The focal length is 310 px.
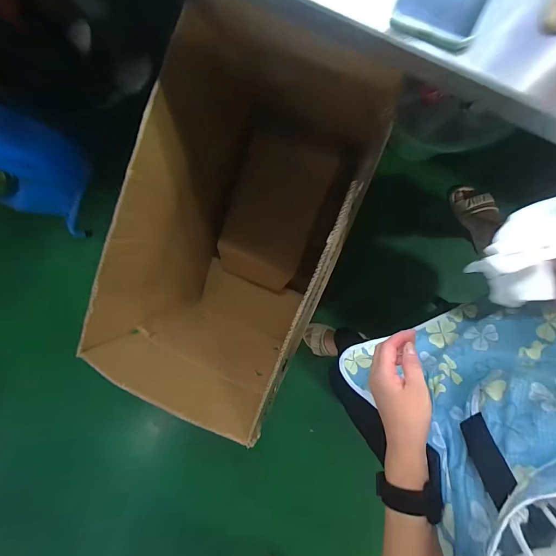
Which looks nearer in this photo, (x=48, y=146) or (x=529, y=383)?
(x=529, y=383)

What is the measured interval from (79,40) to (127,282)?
790 millimetres

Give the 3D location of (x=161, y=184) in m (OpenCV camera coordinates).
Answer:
(-0.228, -0.184, 0.601)

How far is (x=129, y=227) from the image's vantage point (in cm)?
54.7

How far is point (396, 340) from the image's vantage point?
382 millimetres

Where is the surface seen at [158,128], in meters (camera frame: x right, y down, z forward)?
(-0.199, -0.249, 0.507)

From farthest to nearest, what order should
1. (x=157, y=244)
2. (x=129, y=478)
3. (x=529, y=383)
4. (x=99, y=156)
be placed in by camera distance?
(x=129, y=478) → (x=99, y=156) → (x=157, y=244) → (x=529, y=383)

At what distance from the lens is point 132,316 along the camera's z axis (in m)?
0.674

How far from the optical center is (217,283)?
40.48 inches

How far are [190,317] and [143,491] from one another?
1172 millimetres

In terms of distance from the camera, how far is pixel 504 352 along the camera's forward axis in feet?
1.699

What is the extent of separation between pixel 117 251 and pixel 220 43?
0.430 m

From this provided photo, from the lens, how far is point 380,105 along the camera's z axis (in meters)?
0.524

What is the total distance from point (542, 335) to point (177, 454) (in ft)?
5.776

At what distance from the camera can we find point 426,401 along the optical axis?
33.9 centimetres

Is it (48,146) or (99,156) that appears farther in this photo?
(99,156)

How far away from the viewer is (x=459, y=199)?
0.857m

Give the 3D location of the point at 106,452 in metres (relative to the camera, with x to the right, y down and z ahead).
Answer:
(-0.692, 0.695, 1.278)

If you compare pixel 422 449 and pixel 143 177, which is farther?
pixel 143 177

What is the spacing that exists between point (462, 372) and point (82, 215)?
1.126 m

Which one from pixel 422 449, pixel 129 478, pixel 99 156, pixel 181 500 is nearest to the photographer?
pixel 422 449

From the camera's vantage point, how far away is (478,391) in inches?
17.47

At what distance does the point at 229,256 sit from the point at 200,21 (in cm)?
57.2
